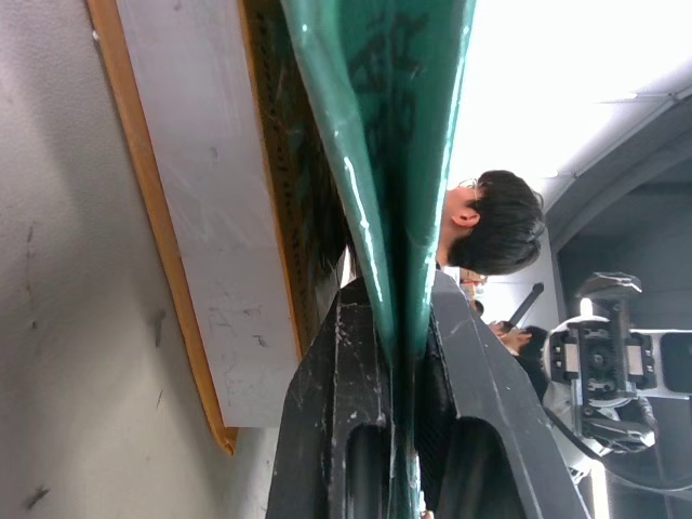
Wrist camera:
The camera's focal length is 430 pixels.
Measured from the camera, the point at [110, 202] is 8.4 cm away.
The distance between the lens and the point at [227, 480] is 13.2 cm.
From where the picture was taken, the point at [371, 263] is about 6.1 cm away.
